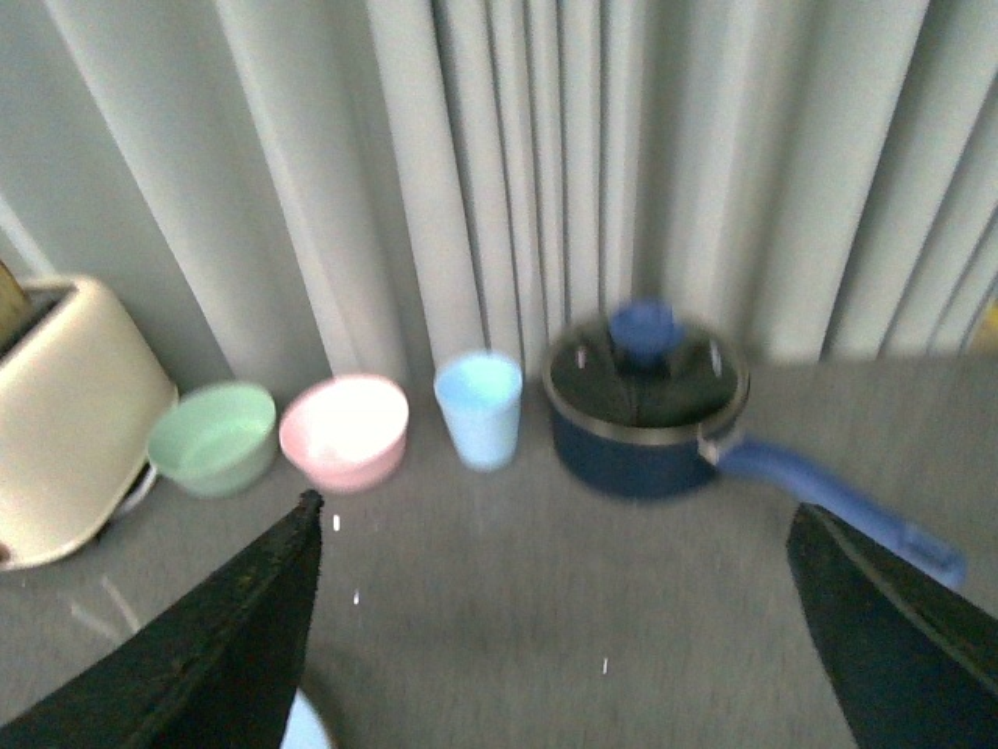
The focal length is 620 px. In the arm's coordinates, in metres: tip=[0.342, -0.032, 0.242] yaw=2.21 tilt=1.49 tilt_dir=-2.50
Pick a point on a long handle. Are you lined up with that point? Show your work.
Long handle: pixel (753, 459)
Where the gripper would land if lowered straight down: below the image
Gap right in the image ≈ 0.149 m
Gap up in the image ≈ 0.261 m
Image right, in the arm's axes = (cos(yaw), sin(yaw)) = (cos(2.21), sin(2.21)) = (-0.597, 0.803)
Image up, in the arm's axes = (-sin(yaw), cos(yaw)) = (-0.803, -0.597)
Move = gap right × image right + gap up × image up = 0.149 × (-0.597, 0.803) + 0.261 × (-0.803, -0.597) = (-0.299, -0.036) m
Goal = tip + move = (0.342, -0.032) + (-0.299, -0.036) = (0.043, -0.068) m
Distance to move = √((-0.299)² + (-0.036)²) = 0.301 m
Lined up (within 0.02 m)? 0.301 ≥ 0.02, so no
